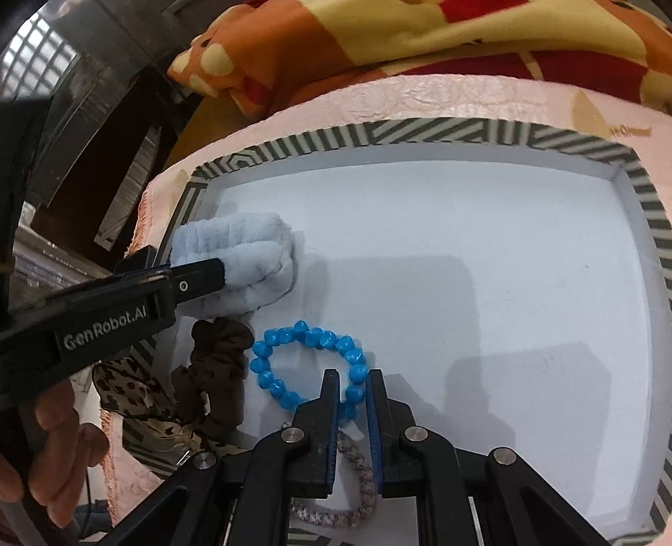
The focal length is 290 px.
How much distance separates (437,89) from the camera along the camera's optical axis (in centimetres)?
17.2

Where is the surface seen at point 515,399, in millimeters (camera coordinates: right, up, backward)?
(83, -56, -104)

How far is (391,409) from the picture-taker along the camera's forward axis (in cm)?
8.3

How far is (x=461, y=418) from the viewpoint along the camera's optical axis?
110mm

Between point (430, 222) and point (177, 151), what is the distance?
376 mm

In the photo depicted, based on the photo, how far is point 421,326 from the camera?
5.26 inches

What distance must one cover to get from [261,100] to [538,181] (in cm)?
23.2

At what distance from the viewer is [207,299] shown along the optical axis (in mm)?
155

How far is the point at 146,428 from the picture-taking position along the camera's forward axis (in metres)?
0.13

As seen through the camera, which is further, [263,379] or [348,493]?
[263,379]

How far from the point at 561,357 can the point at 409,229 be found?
10.7 cm

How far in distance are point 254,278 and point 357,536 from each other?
15.0 cm

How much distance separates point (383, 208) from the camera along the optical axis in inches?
6.60

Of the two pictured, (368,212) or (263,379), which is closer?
(263,379)

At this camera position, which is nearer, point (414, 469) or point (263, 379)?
point (414, 469)

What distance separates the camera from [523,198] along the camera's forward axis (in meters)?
0.14

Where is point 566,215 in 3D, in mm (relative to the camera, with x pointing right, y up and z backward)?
(136, 39, -127)

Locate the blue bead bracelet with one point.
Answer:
[297,343]
